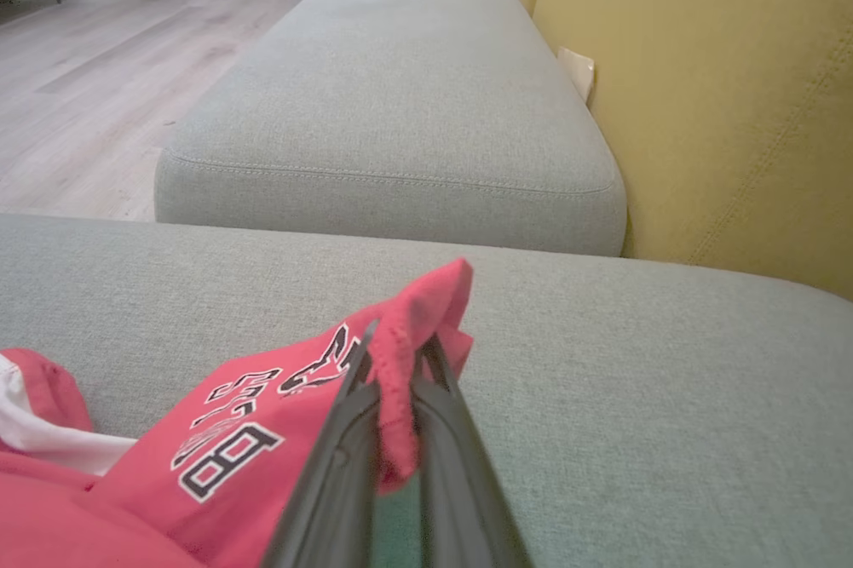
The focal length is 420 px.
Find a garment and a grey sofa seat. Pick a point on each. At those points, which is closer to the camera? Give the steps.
Garment: at (168, 495), depth ≈ 10.4 cm
Grey sofa seat: at (391, 124), depth ≈ 47.5 cm
Compare the depths: 10.4 < 47.5
Closer to the camera: garment
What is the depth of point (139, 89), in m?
1.39
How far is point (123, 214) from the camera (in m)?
0.92
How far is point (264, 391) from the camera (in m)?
0.12
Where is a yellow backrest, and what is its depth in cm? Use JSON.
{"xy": [766, 54], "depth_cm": 32.9}
